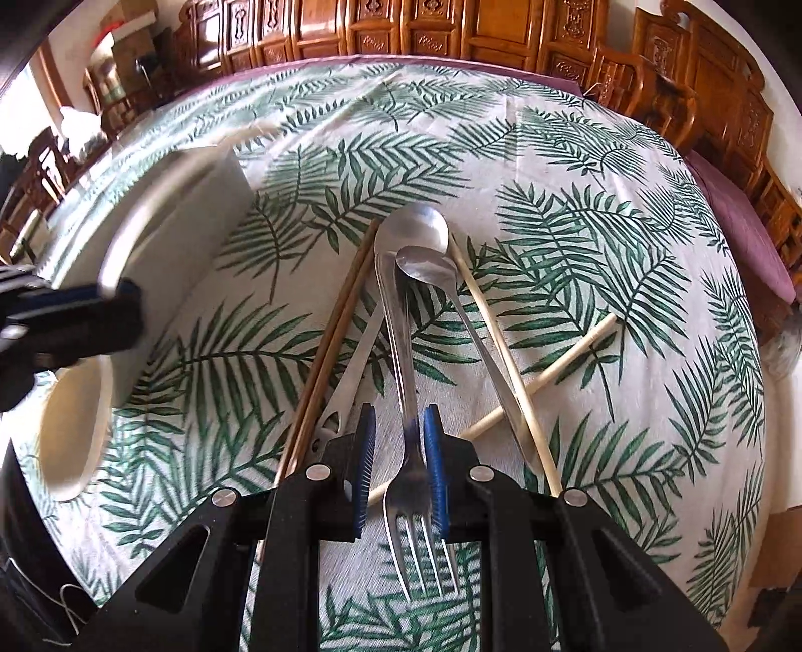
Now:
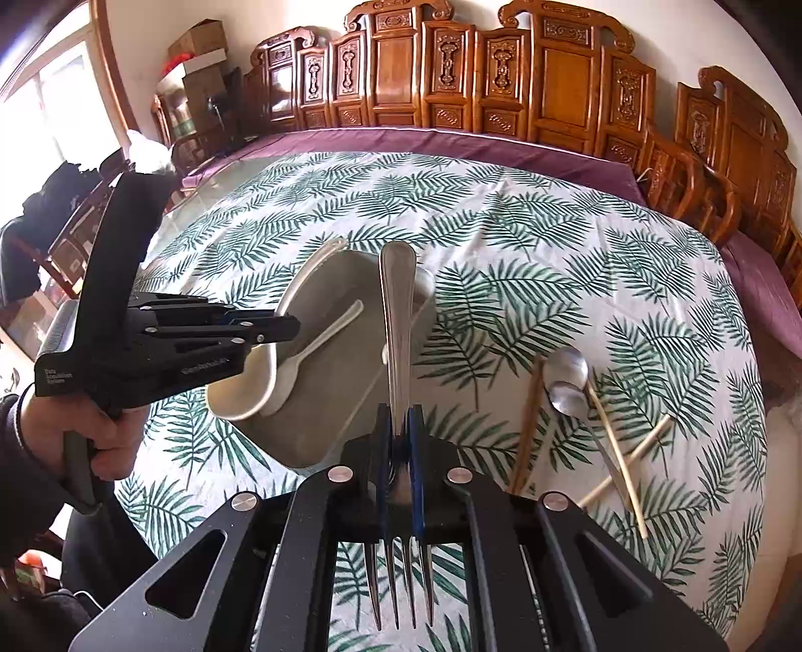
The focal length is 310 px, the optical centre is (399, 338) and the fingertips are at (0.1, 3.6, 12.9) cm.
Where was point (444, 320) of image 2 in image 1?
[264, 202]
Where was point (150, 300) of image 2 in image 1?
out of view
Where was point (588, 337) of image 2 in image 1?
[465, 201]
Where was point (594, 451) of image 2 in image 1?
[463, 364]
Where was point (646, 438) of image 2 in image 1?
[571, 348]
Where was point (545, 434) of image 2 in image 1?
[365, 331]
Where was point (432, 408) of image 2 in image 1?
[219, 304]
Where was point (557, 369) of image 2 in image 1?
[395, 235]
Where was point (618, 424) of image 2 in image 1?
[513, 320]
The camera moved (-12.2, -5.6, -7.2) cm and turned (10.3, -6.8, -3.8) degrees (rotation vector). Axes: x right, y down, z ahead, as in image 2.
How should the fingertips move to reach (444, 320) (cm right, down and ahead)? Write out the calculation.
In image 1: (264, 202)
Lens distortion: too large to triangulate
Estimated depth ≈ 31.6 cm
Right of the camera = (x - centre x) × depth / focal length = (444 - 399) × 31.6 / 310 = 4.6 cm
Down from the camera = (y - centre y) × depth / focal length = (320 - 338) × 31.6 / 310 = -1.8 cm
From the fingertips = (right, down, depth) - fingertips = (4.6, -1.8, 31.6) - (0.1, 3.6, 12.9) = (4.5, -5.4, 18.7) cm
Between the fingers? no
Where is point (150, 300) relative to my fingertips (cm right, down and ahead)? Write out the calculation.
In image 1: out of view, so can't triangulate
Estimated depth ≈ 15.8 cm
Right of the camera ≈ -16.9 cm
Down from the camera ≈ -2.6 cm
From the fingertips = (right, down, depth) - fingertips = (-16.9, -2.6, 15.8) - (0.1, 3.6, 12.9) = (-17.0, -6.2, 2.9) cm
Between the fingers? no
